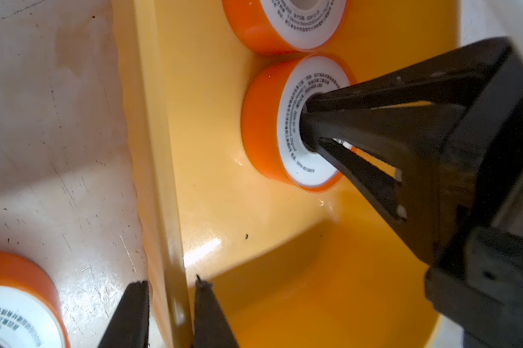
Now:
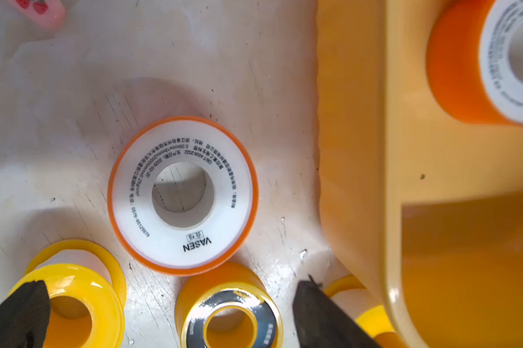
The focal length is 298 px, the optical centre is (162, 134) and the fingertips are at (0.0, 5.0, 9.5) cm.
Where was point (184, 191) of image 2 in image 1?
out of view
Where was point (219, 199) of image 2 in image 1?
out of view
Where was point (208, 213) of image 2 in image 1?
out of view
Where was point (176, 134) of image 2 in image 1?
out of view
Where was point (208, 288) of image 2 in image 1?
out of view
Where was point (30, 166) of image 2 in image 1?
out of view
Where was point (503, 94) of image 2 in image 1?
[297, 163]
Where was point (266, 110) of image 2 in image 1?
[81, 214]
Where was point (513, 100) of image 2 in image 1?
[305, 168]
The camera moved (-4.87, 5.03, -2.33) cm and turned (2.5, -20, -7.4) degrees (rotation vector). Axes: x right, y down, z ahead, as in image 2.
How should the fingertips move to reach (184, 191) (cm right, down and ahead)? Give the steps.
Match in image 1: out of view, so can't triangulate
Depth by eye ~ 16.2 cm
Right of the camera ~ 1.2 cm
Down from the camera ~ 2.9 cm
Offset = (right, down, depth) - fingertips = (1.2, 2.9, 16.2) - (0.0, 5.0, 9.5) = (1.2, -2.1, 6.7) cm
Would closing now pinch that exact spot? no
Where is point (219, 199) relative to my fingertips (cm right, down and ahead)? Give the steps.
Match in image 1: out of view, so can't triangulate
Depth by eye ~ 14.1 cm
Right of the camera ~ 2.7 cm
Down from the camera ~ 2.9 cm
Offset = (right, down, depth) - fingertips = (2.7, 2.9, 14.1) - (0.0, 5.0, 9.5) = (2.7, -2.1, 4.6) cm
Would closing now pinch that exact spot? no
